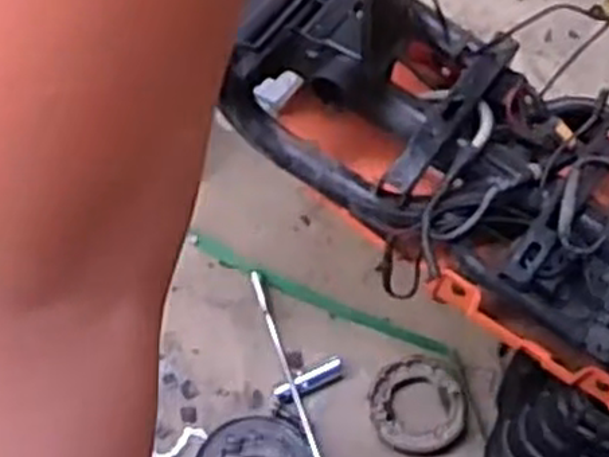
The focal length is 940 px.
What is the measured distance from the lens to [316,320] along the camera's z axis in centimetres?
108.4

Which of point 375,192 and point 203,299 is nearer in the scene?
point 375,192

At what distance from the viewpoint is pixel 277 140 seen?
83.5 cm

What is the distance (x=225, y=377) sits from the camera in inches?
41.48

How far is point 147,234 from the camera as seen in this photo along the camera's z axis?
0.678ft

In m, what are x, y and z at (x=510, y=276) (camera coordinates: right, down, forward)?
(0.167, 0.040, 0.779)

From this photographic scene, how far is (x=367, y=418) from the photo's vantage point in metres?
1.027

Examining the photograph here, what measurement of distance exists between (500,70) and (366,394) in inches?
15.07

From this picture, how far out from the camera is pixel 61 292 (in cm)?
18.4

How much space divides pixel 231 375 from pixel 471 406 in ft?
0.885

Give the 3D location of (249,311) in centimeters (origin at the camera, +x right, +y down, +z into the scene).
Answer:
(-6.5, 9.6, 108.3)

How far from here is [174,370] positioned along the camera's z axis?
104.7 cm

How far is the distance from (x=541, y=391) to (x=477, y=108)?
273mm

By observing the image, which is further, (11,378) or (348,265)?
(348,265)

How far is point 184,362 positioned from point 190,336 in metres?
0.030

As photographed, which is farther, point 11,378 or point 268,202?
point 268,202

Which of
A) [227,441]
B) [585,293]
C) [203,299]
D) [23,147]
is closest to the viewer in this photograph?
[23,147]

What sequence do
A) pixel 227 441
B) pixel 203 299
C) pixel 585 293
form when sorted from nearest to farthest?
pixel 585 293 → pixel 227 441 → pixel 203 299

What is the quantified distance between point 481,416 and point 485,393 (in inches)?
1.06

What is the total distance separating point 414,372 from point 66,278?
0.886m

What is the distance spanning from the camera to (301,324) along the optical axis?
1080 millimetres

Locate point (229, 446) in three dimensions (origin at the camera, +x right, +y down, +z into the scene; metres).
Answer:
(-0.081, 0.233, 0.986)

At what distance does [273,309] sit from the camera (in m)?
1.087
